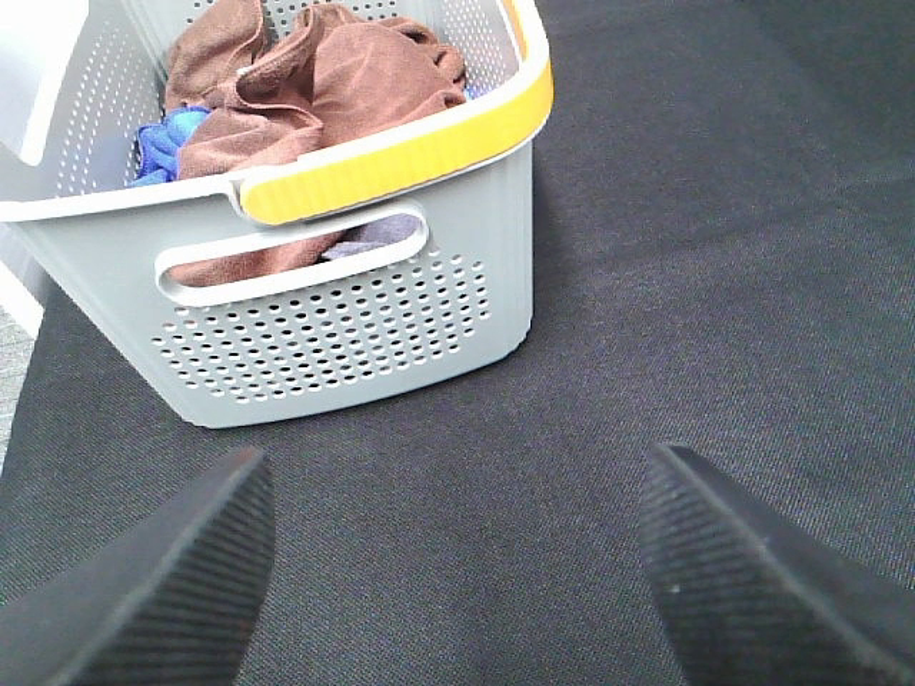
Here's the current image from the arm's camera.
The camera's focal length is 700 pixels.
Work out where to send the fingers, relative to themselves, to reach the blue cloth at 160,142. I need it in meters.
0.195 m to the left, 0.008 m up and 0.396 m forward in the gripper frame.

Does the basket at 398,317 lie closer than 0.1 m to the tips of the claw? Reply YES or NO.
NO.

